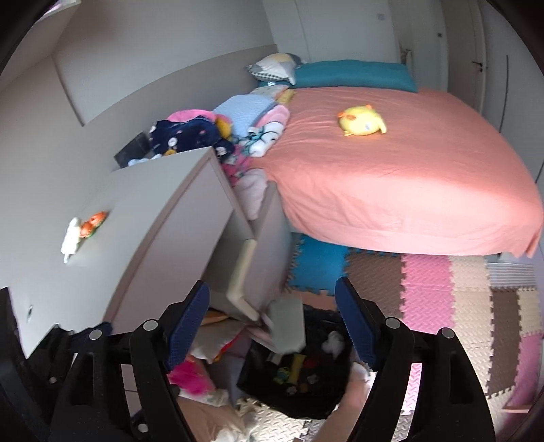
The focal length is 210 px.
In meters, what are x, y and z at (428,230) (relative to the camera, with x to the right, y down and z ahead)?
(0.648, 0.007, 0.688)

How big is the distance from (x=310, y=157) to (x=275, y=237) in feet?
1.124

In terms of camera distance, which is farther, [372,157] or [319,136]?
[319,136]

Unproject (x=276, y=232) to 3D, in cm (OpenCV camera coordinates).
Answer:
(1.9, 1.6, 82.7)

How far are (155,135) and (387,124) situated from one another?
104.1 centimetres

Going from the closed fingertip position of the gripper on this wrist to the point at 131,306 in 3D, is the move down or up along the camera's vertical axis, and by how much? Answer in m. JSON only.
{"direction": "down", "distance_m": 0.079}

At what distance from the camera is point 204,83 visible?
952 millimetres

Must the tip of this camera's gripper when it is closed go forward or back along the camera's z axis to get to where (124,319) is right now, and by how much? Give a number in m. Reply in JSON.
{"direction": "forward", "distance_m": 0.098}

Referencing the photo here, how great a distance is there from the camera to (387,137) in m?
0.753

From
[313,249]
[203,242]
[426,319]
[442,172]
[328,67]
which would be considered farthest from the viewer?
[328,67]

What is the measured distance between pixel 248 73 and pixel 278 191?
129.5 centimetres

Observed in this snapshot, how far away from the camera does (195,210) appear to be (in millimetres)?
383

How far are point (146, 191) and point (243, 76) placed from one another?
1496mm

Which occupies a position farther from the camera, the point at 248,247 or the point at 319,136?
the point at 319,136

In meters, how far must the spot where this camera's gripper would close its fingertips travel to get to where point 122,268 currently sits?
0.244

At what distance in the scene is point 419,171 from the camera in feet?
1.947

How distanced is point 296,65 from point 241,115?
119.4cm

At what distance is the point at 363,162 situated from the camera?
68.1 cm

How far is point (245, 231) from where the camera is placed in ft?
1.992

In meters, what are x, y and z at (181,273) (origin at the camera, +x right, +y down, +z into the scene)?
(-0.167, 0.082, 0.353)

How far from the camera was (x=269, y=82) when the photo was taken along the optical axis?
1.488m

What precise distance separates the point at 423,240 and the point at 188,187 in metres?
0.912

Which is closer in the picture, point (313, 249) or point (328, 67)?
point (313, 249)

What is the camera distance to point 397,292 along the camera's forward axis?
0.778 metres

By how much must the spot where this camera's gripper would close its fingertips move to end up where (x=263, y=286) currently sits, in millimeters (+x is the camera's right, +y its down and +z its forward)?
(-31, 167, 591)

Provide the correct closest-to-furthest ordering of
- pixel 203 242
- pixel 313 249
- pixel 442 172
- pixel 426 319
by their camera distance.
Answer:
pixel 203 242
pixel 442 172
pixel 426 319
pixel 313 249

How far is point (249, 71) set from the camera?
4.514 feet
